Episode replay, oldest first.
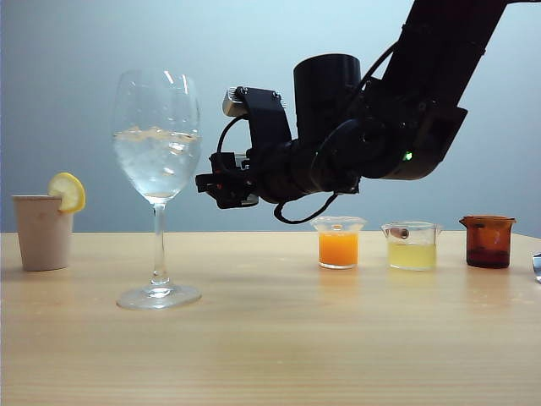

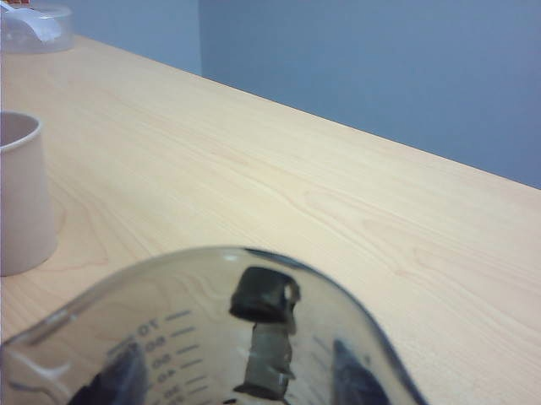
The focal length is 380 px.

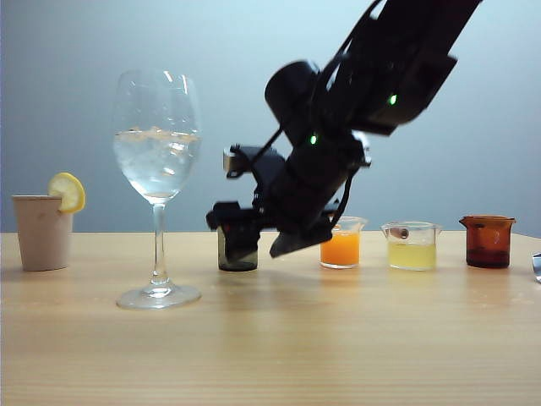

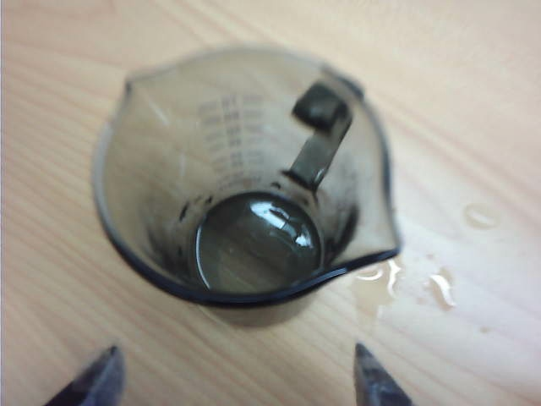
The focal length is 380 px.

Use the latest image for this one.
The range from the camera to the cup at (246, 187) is 0.5 feet.
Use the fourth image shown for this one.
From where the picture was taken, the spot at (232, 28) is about 0.6 feet away.
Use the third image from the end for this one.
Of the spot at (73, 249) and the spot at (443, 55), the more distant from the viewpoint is the spot at (443, 55).
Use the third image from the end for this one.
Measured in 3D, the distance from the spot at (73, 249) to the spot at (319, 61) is 5.0 feet.
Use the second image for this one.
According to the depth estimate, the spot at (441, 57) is 4.4 feet from the camera.
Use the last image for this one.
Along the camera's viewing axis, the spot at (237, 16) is 0.6 feet out.
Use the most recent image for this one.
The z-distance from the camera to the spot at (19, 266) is 0.4 feet.
